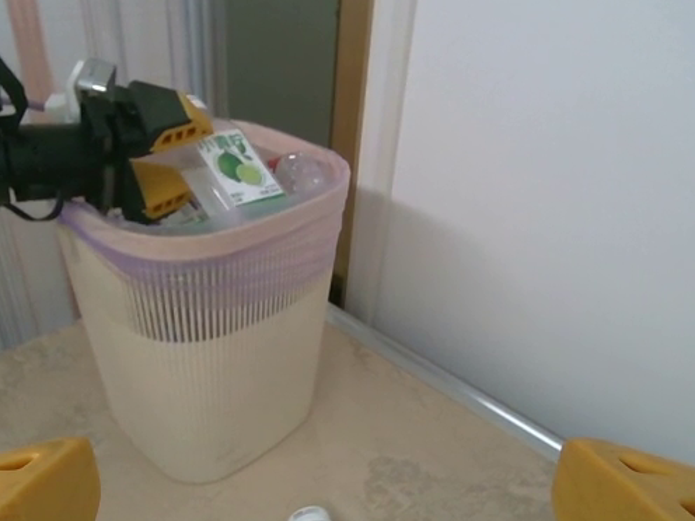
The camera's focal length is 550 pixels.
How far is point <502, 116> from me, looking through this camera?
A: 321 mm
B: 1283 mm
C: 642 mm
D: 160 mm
C: 642 mm
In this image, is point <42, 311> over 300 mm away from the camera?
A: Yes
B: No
A: Yes
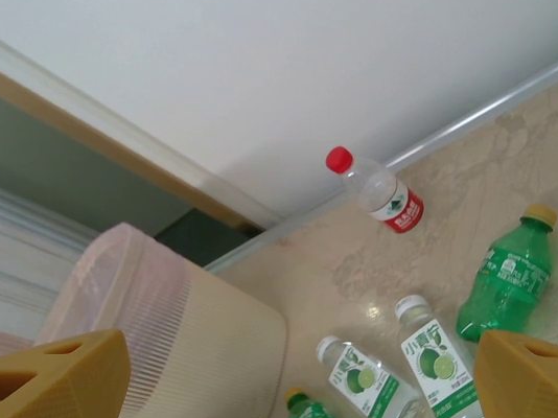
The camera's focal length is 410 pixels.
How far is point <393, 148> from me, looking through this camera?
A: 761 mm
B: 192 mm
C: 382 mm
A: 761 mm
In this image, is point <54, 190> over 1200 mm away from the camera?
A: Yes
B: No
A: Yes
